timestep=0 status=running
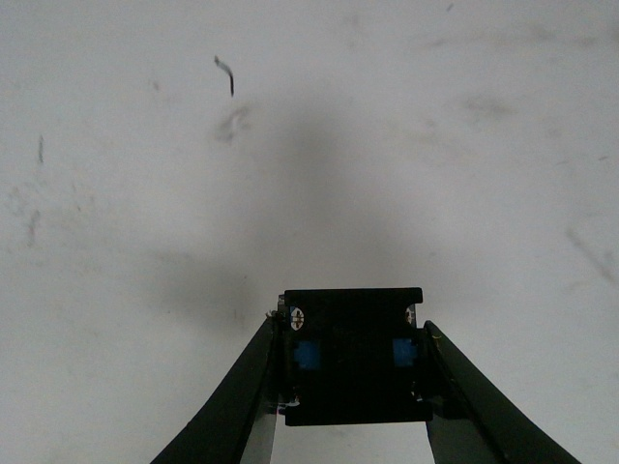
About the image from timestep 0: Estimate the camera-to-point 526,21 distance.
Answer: 298 millimetres
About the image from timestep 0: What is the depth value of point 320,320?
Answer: 87 millimetres
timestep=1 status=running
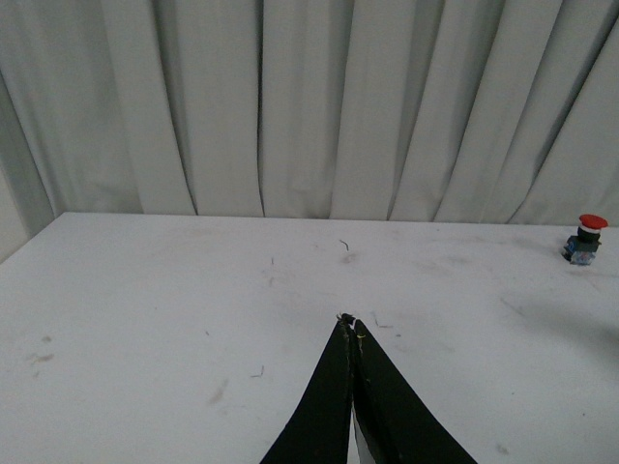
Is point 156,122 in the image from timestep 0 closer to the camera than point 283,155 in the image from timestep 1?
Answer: Yes
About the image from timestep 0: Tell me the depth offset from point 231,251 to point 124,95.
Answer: 34 millimetres
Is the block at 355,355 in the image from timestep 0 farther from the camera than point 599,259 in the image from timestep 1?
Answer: No
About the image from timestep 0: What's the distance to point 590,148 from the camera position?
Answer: 259 millimetres
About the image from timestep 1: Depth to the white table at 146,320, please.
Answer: 480 millimetres
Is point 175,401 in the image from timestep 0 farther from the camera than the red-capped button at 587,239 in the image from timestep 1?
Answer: No
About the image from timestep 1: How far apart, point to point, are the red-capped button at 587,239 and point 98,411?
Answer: 695 millimetres
